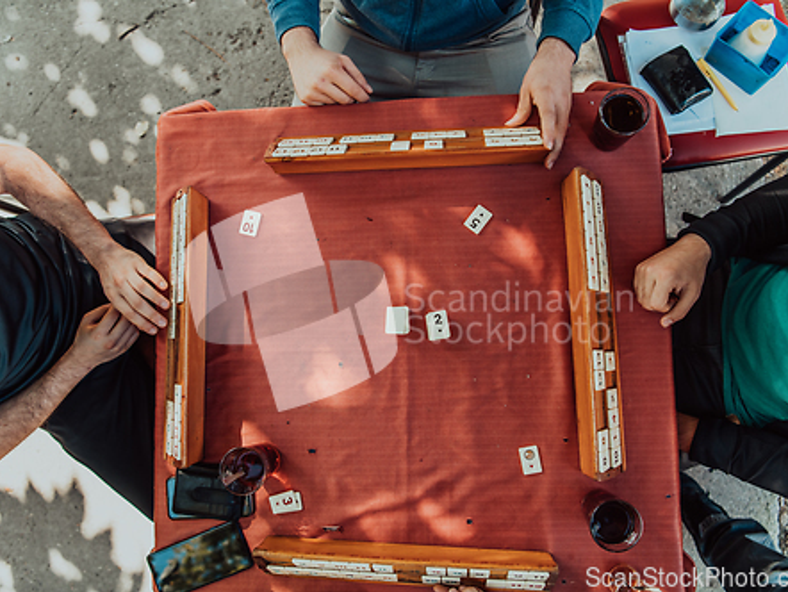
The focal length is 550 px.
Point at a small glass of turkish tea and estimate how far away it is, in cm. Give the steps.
Location: (619, 118)
Edge pixels: (598, 147), (640, 91)
Size in pixels = sqrt((640 - 598)^2 + (147 - 91)^2) = 70 px
True size ≈ 9.9 cm
Depth = focal length * true size / size in pixels = 550 * 9.9 / 70 = 77.8 cm
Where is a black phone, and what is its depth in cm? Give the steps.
Location: (200, 559)
Edge pixels: (154, 576), (245, 542)
Size in pixels = sqrt((245 - 154)^2 + (576 - 542)^2) = 97 px
True size ≈ 13.9 cm
Depth = focal length * true size / size in pixels = 550 * 13.9 / 97 = 78.8 cm
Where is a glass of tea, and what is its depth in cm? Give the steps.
Location: (248, 468)
Edge pixels: (221, 482), (279, 452)
Size in pixels = sqrt((279 - 221)^2 + (482 - 452)^2) = 65 px
True size ≈ 8.9 cm
Depth = focal length * true size / size in pixels = 550 * 8.9 / 65 = 75.3 cm
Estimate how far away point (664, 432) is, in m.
0.743
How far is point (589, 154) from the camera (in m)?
0.780
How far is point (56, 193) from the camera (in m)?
0.900
